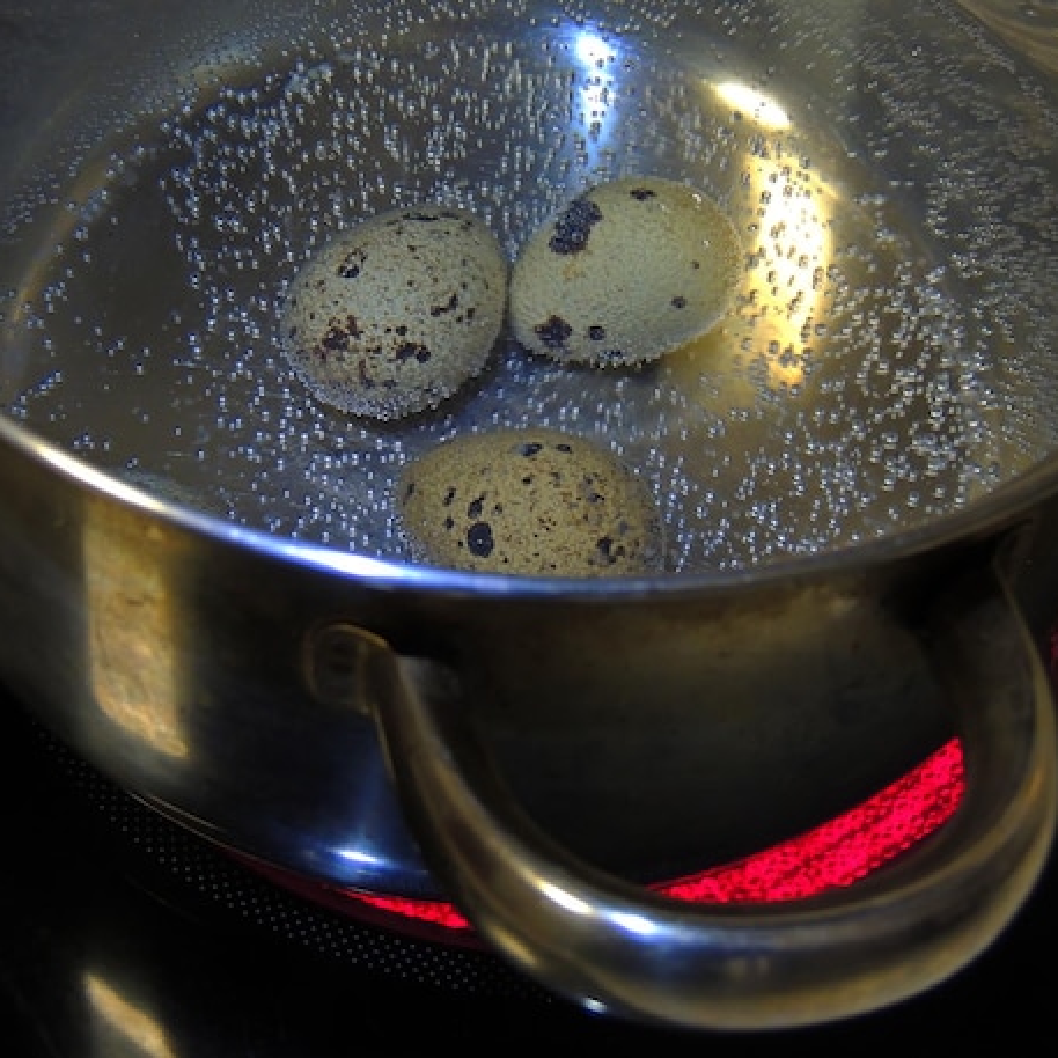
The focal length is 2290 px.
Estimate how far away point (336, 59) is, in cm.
41.2
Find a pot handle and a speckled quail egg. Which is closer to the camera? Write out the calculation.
Pot handle: at (728, 941), depth ≈ 22.2 cm
Speckled quail egg: at (529, 508), depth ≈ 31.8 cm
Comparison: 22.2 < 31.8
Closer: pot handle
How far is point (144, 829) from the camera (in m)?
0.31
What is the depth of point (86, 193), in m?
0.39
